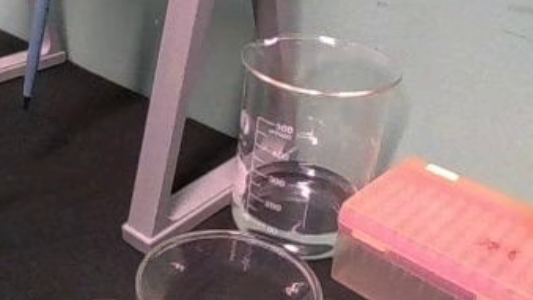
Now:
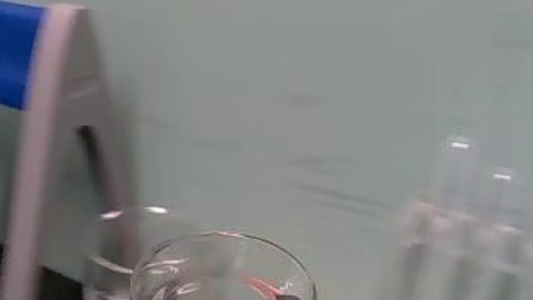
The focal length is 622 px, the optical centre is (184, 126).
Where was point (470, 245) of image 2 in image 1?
out of view
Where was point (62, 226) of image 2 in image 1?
[204, 68]
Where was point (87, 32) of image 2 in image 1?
out of view
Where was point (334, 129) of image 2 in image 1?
out of view
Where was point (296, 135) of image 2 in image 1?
out of view
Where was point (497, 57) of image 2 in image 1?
out of view
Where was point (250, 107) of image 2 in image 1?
out of view
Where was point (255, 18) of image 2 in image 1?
out of view
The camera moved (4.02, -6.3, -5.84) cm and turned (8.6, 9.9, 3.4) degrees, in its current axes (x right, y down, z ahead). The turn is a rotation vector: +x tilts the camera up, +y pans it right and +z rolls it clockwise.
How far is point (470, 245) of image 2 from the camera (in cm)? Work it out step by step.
Match in image 1: out of view, so can't triangulate
Depth ≈ 37.5 cm
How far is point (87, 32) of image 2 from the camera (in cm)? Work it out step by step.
Match in image 1: out of view, so can't triangulate
Depth ≈ 40.0 cm
